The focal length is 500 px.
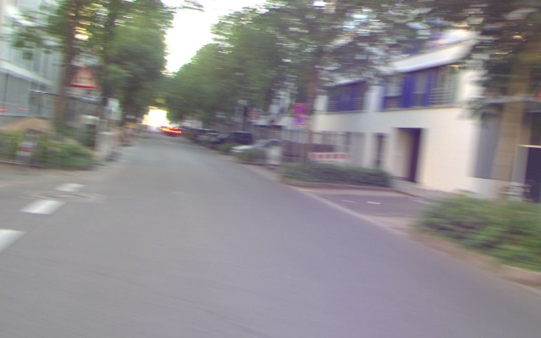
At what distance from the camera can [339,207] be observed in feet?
47.4

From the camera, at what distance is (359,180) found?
65.8 ft

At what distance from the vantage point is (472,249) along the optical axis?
800 centimetres

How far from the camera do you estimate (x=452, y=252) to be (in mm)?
8409

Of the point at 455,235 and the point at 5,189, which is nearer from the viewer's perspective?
the point at 455,235

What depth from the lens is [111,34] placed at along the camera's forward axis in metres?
24.6

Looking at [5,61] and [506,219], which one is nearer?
[506,219]

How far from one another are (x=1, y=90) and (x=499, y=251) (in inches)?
1282

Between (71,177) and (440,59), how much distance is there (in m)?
15.4

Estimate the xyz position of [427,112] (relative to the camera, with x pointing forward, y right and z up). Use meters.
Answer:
(22.16, 7.22, 2.50)

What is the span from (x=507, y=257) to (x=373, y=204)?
793cm

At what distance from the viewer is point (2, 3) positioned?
31.3 m

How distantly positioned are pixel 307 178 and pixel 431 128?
646 centimetres

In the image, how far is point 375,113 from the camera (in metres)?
27.8

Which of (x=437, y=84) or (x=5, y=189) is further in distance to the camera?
(x=437, y=84)

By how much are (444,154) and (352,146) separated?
10.4 m

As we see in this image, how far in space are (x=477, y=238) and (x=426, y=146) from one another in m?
14.6

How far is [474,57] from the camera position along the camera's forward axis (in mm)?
8286

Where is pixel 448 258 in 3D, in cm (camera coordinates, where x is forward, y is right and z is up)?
(834, 307, -149)

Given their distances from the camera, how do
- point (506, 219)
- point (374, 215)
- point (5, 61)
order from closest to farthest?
point (506, 219) < point (374, 215) < point (5, 61)

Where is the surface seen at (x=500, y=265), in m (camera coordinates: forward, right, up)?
(7.23, 3.47, -1.41)

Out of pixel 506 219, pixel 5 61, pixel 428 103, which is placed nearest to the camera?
pixel 506 219

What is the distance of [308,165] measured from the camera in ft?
66.1
